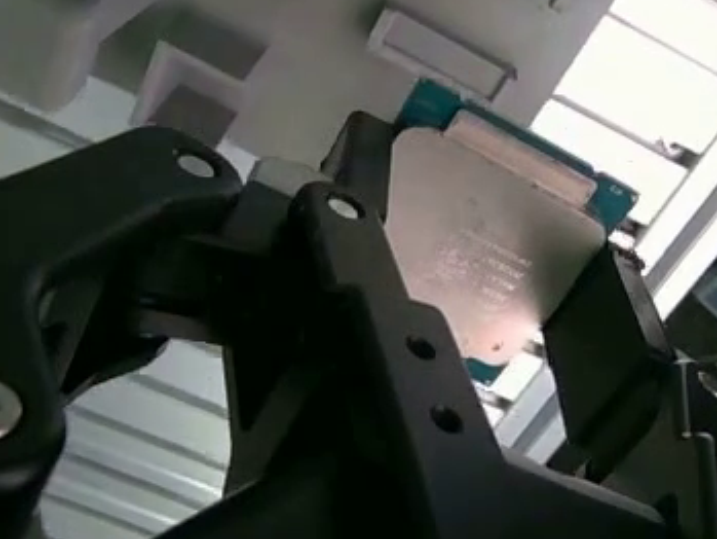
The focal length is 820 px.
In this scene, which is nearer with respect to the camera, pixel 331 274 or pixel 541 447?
pixel 331 274

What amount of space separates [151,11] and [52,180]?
257mm

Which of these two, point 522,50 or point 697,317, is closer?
point 522,50

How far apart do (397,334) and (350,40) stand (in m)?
0.253

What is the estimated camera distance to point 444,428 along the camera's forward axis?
80mm

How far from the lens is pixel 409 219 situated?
0.143 metres

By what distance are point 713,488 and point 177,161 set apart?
0.075m

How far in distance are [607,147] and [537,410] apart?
0.152 metres

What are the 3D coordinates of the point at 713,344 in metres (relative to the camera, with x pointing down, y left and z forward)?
(0.128, -0.601, 1.328)

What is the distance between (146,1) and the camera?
0.852 feet

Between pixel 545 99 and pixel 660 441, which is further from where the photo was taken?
pixel 545 99

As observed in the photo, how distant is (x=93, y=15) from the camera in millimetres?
191

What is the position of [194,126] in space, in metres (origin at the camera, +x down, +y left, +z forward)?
(-0.056, 0.063, 0.322)

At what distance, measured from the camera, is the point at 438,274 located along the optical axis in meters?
0.149

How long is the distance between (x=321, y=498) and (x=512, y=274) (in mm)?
83

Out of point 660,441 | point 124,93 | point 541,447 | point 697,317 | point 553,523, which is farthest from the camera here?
point 697,317

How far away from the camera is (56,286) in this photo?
3.21 inches

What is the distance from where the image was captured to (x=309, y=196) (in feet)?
0.357

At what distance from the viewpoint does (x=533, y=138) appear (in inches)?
5.44

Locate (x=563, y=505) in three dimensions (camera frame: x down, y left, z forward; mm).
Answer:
(25, -21, 83)

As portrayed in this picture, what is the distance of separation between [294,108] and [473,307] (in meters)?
0.206

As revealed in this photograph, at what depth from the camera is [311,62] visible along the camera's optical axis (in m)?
0.327

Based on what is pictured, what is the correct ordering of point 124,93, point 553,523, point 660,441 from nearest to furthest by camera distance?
point 553,523
point 660,441
point 124,93
